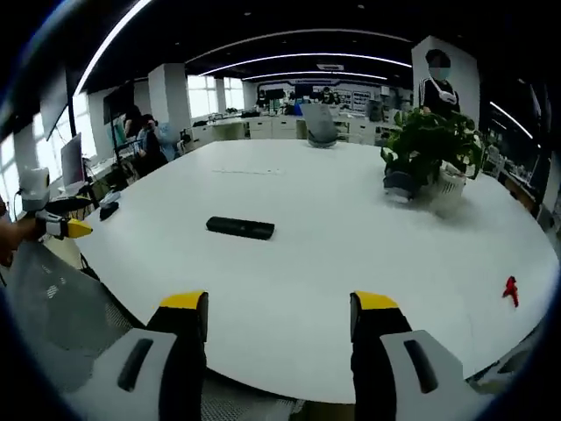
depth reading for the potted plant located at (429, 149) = 36.8 cm
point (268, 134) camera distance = 298.7 cm
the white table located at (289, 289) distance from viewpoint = 26.7 cm
